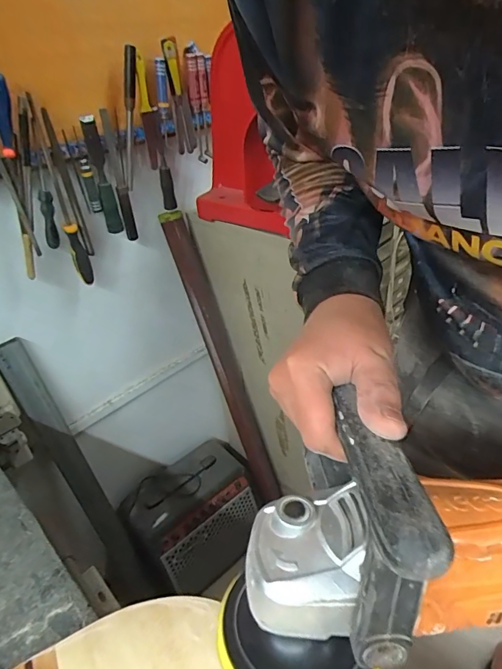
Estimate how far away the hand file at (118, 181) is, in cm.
74.8
